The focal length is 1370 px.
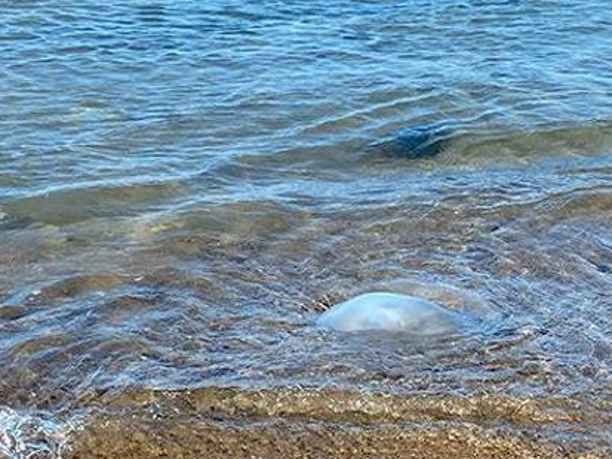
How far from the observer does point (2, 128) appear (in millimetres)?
11028

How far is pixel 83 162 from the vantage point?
10.3 meters

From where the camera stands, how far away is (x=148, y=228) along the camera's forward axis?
8.92m

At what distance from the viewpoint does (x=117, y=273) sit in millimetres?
8073

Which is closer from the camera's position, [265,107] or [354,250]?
[354,250]

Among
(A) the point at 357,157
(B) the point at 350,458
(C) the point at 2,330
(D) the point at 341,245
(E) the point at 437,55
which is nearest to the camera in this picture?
(B) the point at 350,458

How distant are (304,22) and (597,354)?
27.7 ft

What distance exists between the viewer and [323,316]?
286 inches

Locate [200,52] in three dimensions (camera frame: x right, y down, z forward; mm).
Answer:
(-1022, -1722, 13426)

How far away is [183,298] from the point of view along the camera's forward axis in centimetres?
767

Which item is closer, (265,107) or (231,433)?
(231,433)

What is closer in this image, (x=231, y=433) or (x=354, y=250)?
(x=231, y=433)

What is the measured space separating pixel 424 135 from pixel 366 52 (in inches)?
108

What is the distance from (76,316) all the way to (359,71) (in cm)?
588

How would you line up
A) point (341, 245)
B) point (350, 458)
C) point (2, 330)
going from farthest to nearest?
point (341, 245) → point (2, 330) → point (350, 458)

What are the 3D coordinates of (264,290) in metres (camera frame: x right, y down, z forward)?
(-0.23, 0.35, 7.76)

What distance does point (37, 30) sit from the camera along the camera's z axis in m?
14.0

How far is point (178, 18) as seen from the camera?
14.8 meters

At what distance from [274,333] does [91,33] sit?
766 centimetres

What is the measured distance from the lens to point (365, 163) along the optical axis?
1032 cm

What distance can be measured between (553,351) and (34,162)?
193 inches

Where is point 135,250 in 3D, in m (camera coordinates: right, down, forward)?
(-1.05, 0.13, 8.50)

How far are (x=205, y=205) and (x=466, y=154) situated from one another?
224 cm
